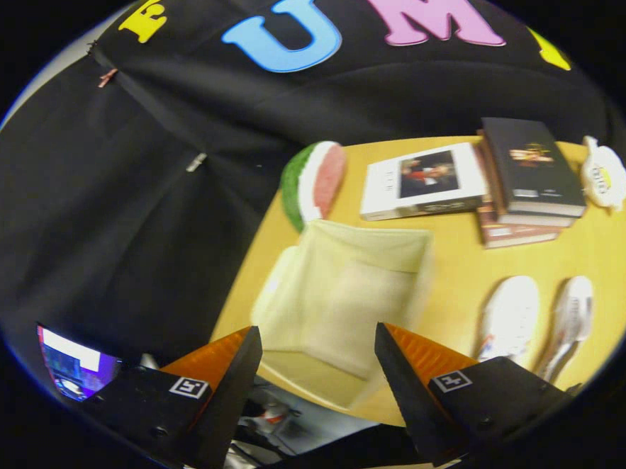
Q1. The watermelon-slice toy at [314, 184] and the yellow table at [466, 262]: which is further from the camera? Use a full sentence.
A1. Comparing how far the watermelon-slice toy at [314, 184] and the yellow table at [466, 262] are from the camera, the farther is the watermelon-slice toy.

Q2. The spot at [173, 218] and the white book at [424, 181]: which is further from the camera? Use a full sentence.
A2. Comparing how far the spot at [173, 218] and the white book at [424, 181] are from the camera, the farther is the spot at [173, 218].

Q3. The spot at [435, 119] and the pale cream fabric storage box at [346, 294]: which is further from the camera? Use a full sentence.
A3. Comparing how far the spot at [435, 119] and the pale cream fabric storage box at [346, 294] are from the camera, the farther is the spot at [435, 119].

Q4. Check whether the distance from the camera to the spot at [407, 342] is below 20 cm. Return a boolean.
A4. true

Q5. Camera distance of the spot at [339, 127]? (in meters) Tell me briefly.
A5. The spot at [339, 127] is at a depth of 0.740 m.

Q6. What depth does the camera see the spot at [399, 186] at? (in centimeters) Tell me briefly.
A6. The spot at [399, 186] is at a depth of 47.2 cm.

